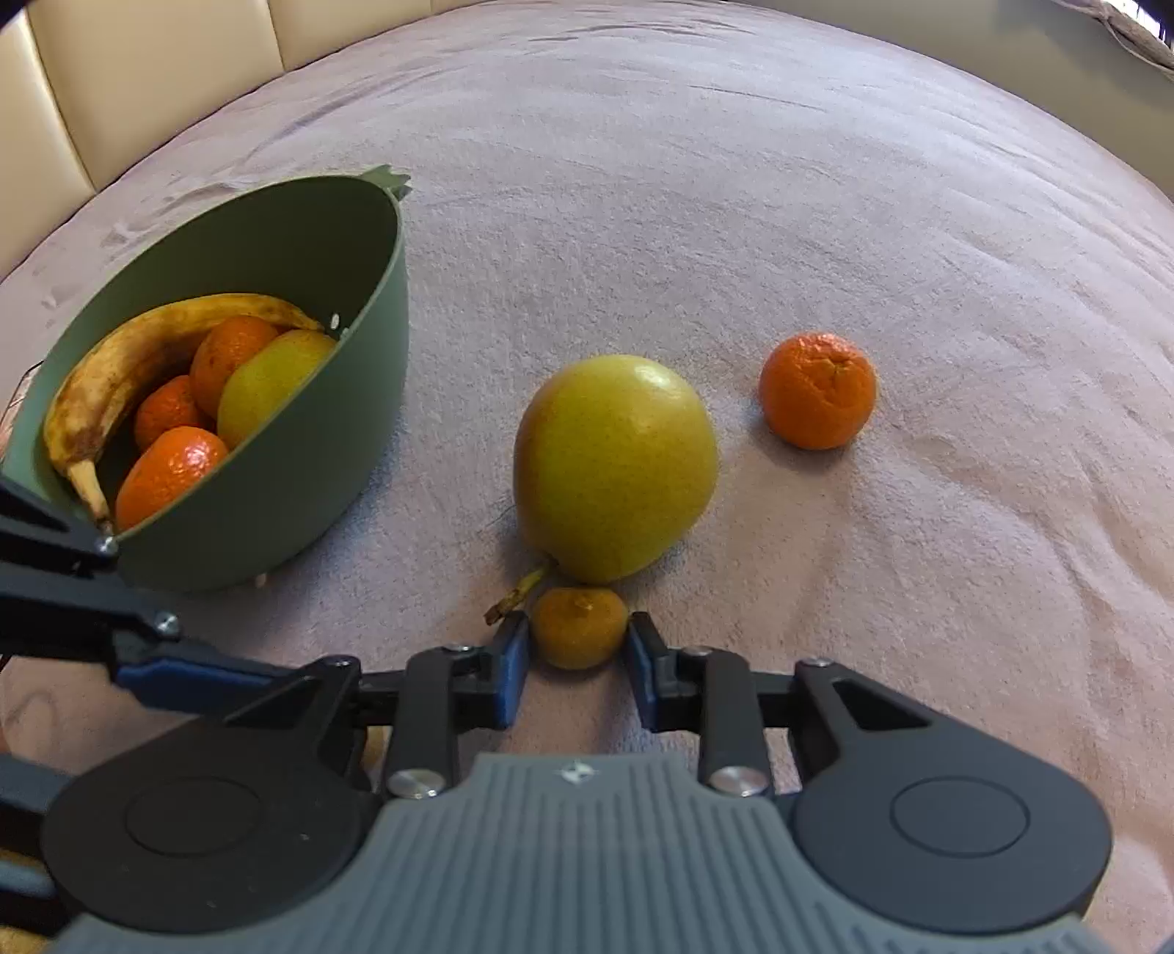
Query: Which has the shorter real-world length, the mandarin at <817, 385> or the yellow fruit at <613, 448>?
Result: The mandarin
Query: To reach the yellow fruit at <613, 448>, which way would the mandarin need to slide across the image, right or left?
Result: Left
Query: To end up at the mandarin, should the brown-speckled banana be nudged left or right?
Result: Right
